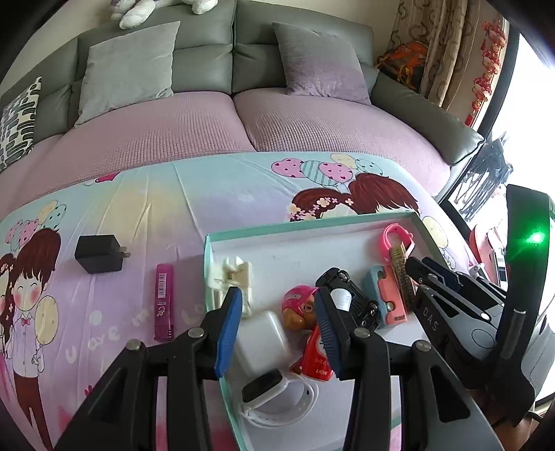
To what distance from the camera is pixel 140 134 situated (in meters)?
0.386

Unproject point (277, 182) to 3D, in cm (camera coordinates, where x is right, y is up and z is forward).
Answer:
(0.2, 8.5, 31.2)

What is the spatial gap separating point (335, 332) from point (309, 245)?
171 mm

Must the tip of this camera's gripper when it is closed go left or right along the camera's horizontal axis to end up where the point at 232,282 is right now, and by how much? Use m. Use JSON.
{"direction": "left", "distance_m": 0.040}

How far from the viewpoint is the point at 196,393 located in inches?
1.86

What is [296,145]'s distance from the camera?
45.1 centimetres

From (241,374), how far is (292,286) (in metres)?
0.102

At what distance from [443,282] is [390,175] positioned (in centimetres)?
31.4

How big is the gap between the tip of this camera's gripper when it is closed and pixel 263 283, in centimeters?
8.4

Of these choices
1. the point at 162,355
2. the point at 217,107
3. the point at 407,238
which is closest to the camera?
the point at 162,355

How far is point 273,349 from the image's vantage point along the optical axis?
0.504 ft

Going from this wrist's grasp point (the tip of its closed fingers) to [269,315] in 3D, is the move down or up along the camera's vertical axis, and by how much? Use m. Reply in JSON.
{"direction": "down", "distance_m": 0.029}

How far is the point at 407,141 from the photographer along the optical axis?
1.889ft

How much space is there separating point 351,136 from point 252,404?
0.580 metres

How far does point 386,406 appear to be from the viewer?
1.55 inches

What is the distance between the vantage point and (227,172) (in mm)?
316

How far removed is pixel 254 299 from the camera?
0.201 metres

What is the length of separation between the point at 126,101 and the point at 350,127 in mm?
749

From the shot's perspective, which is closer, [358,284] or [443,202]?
[358,284]

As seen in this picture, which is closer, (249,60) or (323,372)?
(323,372)

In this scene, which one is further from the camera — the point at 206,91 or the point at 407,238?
the point at 206,91

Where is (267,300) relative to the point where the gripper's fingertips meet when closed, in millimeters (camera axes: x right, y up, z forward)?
(-8, -25, 72)

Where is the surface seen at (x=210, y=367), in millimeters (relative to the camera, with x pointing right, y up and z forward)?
(-23, -45, 62)

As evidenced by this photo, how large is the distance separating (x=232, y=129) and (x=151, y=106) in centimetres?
33.2

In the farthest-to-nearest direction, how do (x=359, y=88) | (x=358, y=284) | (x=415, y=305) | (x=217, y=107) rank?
(x=359, y=88), (x=217, y=107), (x=358, y=284), (x=415, y=305)

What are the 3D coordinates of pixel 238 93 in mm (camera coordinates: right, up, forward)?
(-159, 613, 738)

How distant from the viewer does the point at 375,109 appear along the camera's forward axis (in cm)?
73.3
